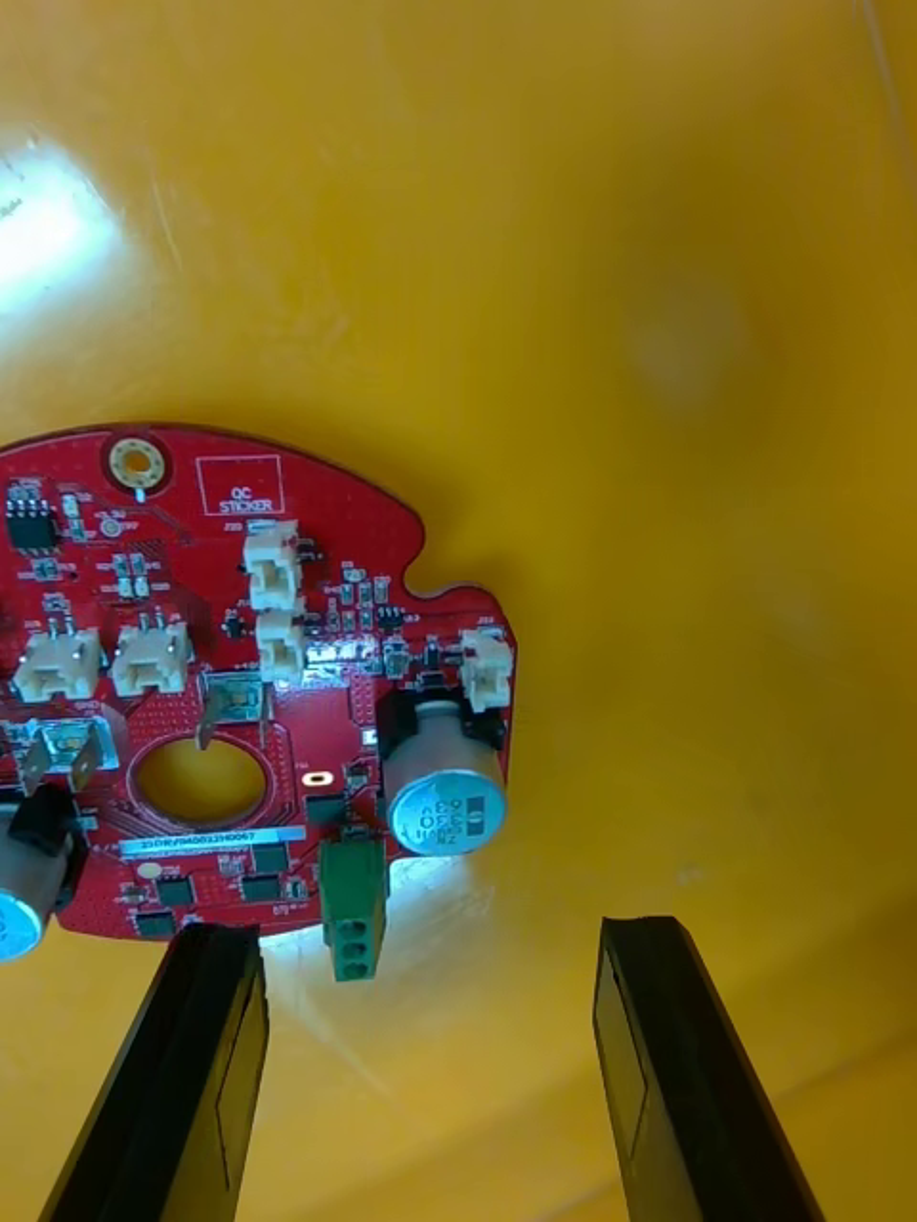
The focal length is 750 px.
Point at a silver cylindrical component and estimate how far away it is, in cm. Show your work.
Location: (438, 791)
Edge pixels: (432, 701), (453, 854)
Apparent span = sqrt((453 - 432)^2 + (854 - 701)^2) = 154 px
Real span ≈ 2.1 cm
Distance from the camera = focal length * real span / apparent span = 750 * 2.1 / 154 = 10.2 cm
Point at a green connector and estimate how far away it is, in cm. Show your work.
Location: (352, 884)
Edge pixels: (353, 841), (353, 980)
Apparent span = 980 - 841 = 139 px
Real span ≈ 2.2 cm
Distance from the camera = focal length * real span / apparent span = 750 * 2.2 / 139 = 11.9 cm
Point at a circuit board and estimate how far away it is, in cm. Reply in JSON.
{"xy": [125, 596], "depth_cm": 9.5}
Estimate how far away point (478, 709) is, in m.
0.102
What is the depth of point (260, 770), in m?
0.112
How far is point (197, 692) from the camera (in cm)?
10.2
